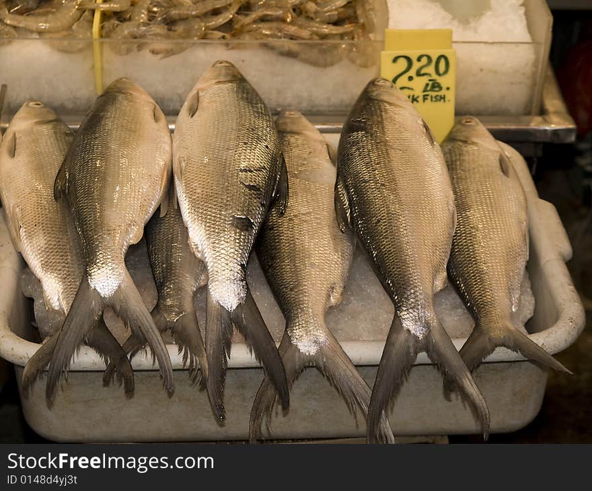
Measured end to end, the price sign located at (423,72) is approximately thirteen centimetres.
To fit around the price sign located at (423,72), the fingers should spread eight centimetres.
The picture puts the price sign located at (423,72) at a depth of one hundred thirty-eight centimetres.
